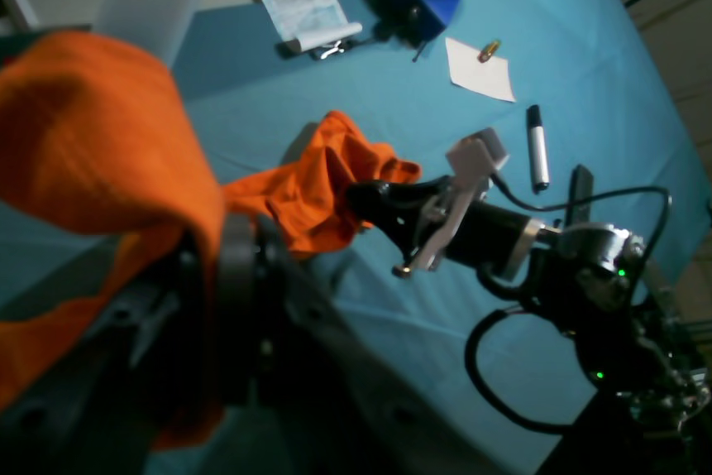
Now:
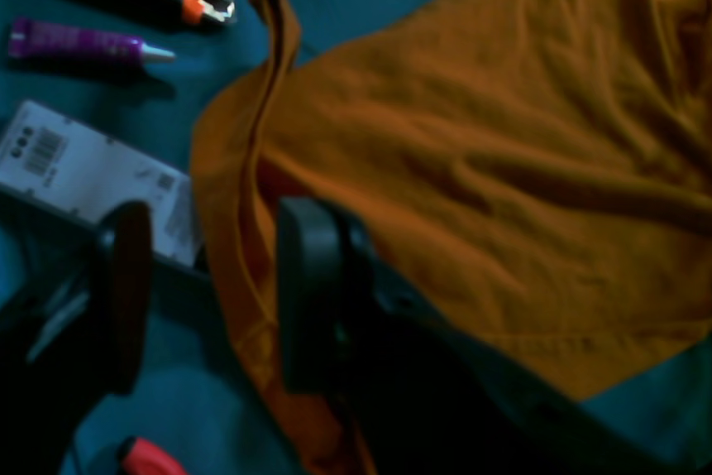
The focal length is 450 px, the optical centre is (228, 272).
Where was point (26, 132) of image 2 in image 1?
out of view
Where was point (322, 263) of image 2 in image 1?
moved
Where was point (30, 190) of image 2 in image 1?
out of view
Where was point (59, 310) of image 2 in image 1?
on the gripper
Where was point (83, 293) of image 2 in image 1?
on the gripper
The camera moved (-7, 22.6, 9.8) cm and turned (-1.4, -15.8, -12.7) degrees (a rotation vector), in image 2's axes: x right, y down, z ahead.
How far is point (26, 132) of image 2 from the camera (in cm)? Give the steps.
Match in image 1: out of view, so can't triangulate
Depth ~ 22.3 cm
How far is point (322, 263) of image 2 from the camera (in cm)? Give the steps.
Match in image 1: it moved, so can't triangulate
Depth ~ 8.9 cm
